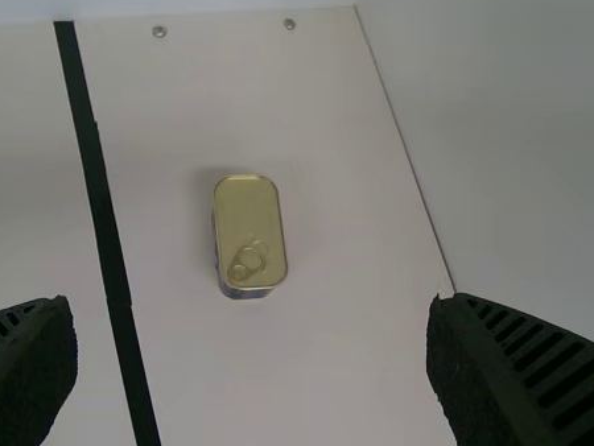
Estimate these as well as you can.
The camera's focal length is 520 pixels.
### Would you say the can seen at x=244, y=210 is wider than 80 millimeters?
no

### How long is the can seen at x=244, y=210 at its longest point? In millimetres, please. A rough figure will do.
103

